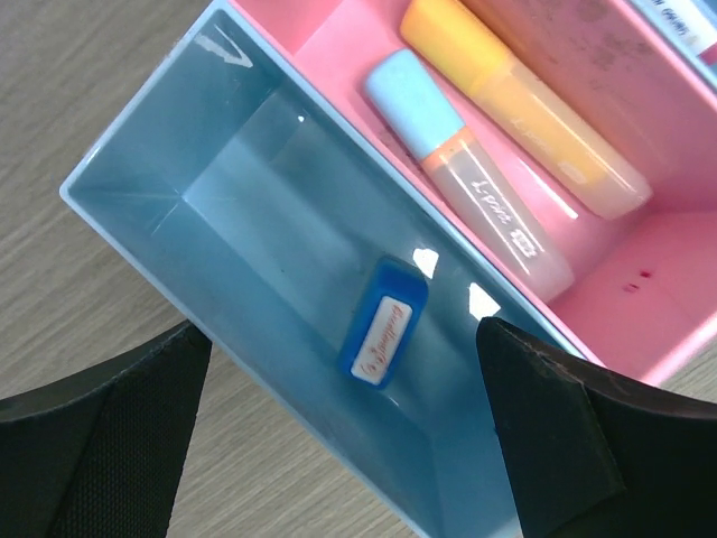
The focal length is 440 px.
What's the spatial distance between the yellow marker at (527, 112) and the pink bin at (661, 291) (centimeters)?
8.2 centimeters
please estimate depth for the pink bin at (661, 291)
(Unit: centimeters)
14.7 centimeters
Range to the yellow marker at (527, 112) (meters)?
0.171 meters
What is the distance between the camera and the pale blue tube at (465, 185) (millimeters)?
172 millimeters
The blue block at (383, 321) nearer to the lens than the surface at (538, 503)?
no
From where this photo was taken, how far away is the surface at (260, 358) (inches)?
5.5 inches
